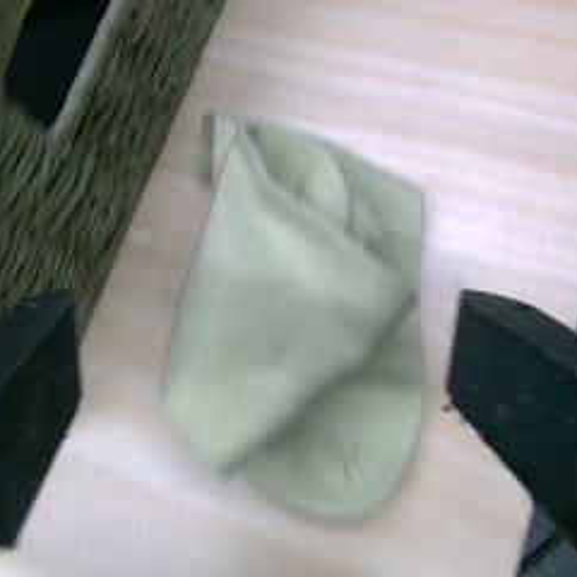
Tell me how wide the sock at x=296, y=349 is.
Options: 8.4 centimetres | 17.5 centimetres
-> 8.4 centimetres
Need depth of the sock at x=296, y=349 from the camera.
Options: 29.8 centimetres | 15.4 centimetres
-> 15.4 centimetres
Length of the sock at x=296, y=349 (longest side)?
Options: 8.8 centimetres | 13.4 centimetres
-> 13.4 centimetres
